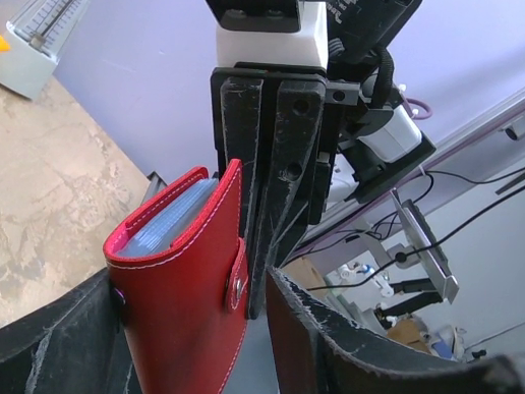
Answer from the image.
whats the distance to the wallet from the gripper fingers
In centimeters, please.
2.0 centimeters
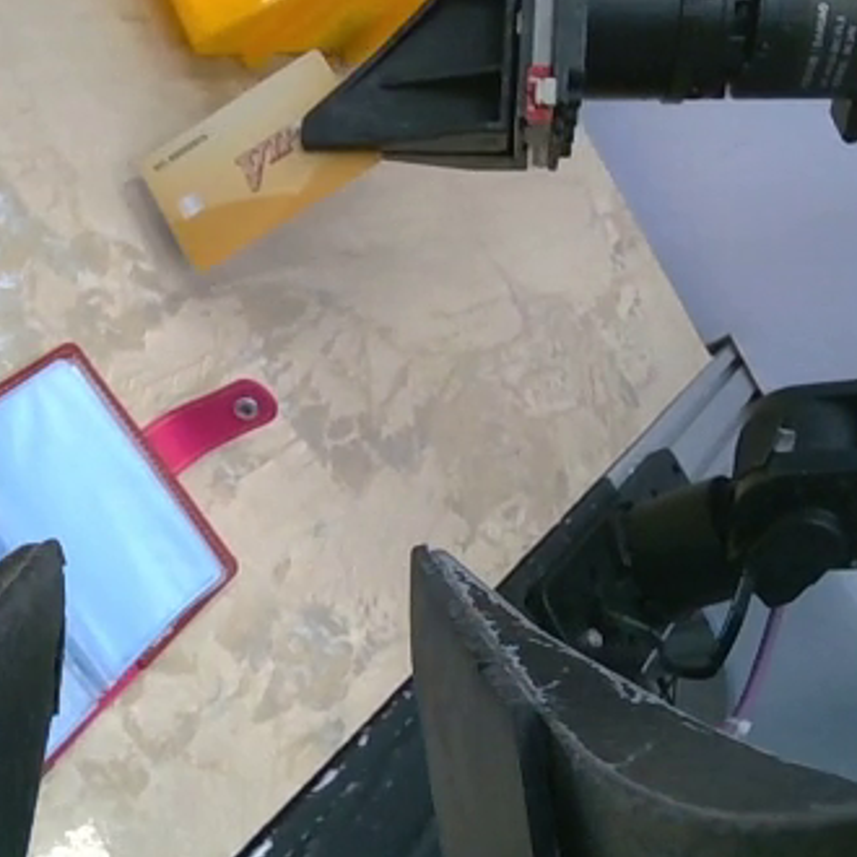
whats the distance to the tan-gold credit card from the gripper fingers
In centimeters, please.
26.7 centimeters
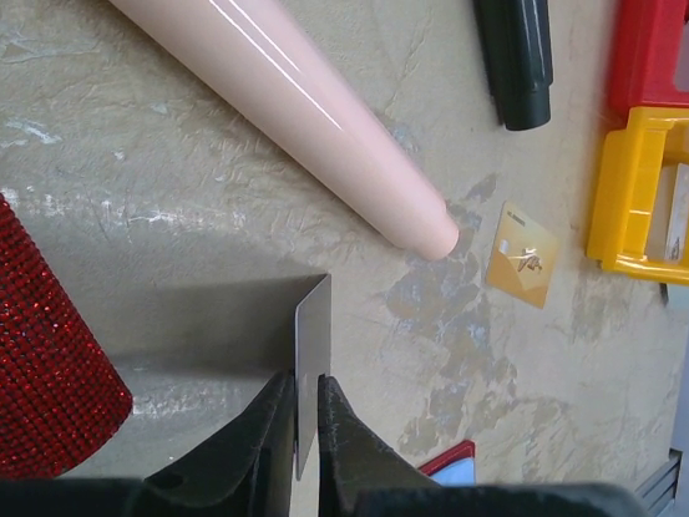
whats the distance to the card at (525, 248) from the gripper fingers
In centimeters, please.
23.7 centimeters
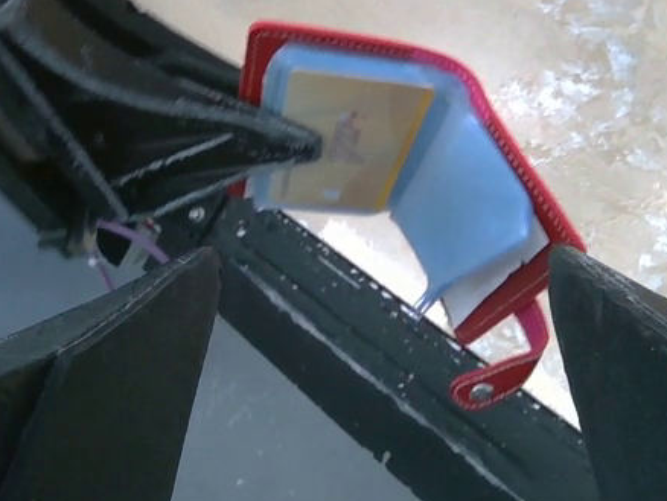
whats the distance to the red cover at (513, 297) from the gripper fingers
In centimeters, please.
9.0 centimeters
